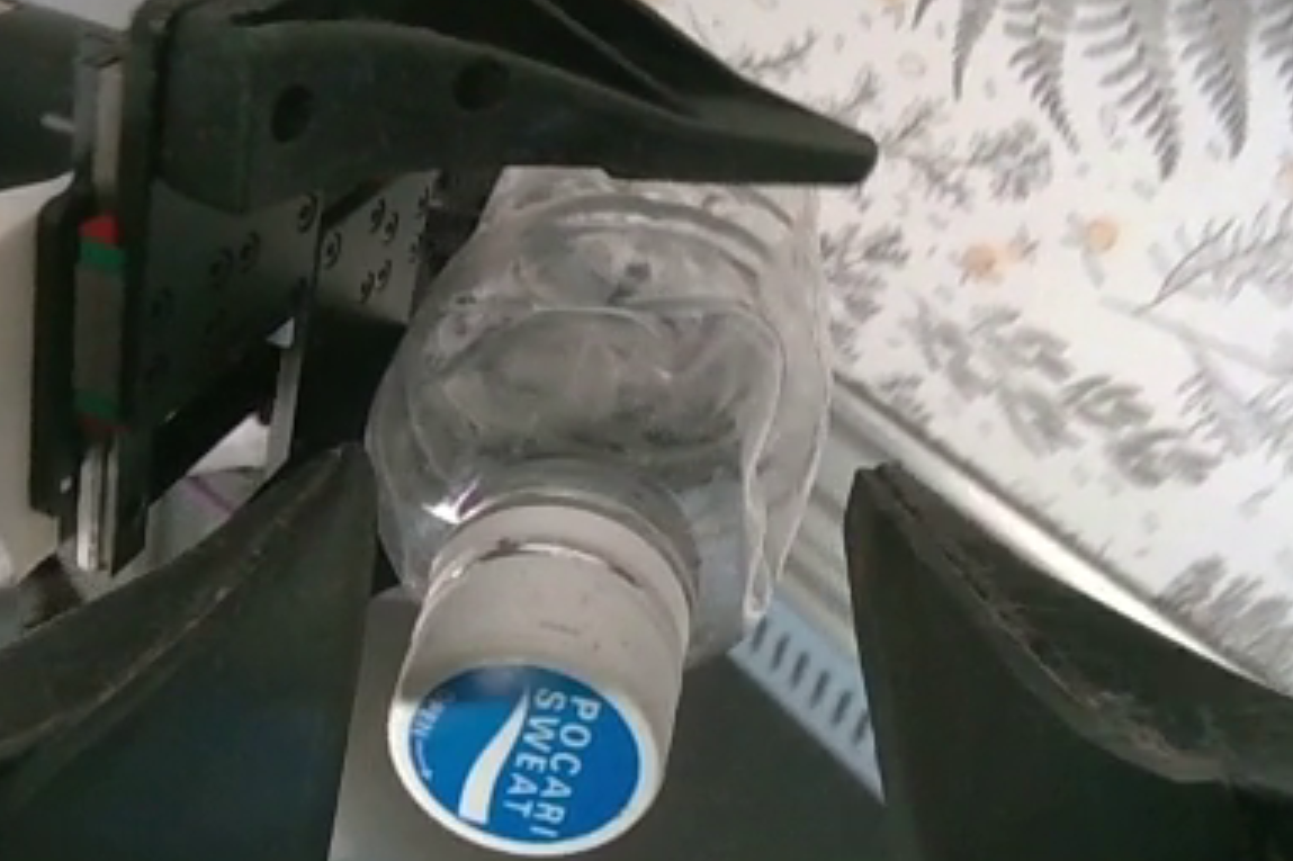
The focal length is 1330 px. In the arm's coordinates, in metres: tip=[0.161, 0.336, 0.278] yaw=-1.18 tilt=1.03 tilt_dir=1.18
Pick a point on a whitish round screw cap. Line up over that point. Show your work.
Whitish round screw cap: at (524, 727)
Spot straight below the gripper: (608, 482)
Gap right in the image ≈ 0.009 m (as if seen from straight overhead; perspective puts the point's pixel left of the landing spot)
Gap up in the image ≈ -0.019 m
Image right, in the arm's axes = (cos(yaw), sin(yaw)) = (cos(-1.18), sin(-1.18)) = (0.381, -0.925)
Image up, in the arm's axes = (-sin(yaw), cos(yaw)) = (0.925, 0.381)
Move = gap right · image right + gap up · image up = 0.009 · (0.381, -0.925) + (-0.019) · (0.925, 0.381) = (-0.014, -0.016) m
Goal = tip + move = (0.161, 0.336) + (-0.014, -0.016) = (0.147, 0.320) m
Length of the move = √((-0.014)² + (-0.016)²) = 0.021 m
Already lined up (within 0.02 m)? 0.021 ≥ 0.02, so no
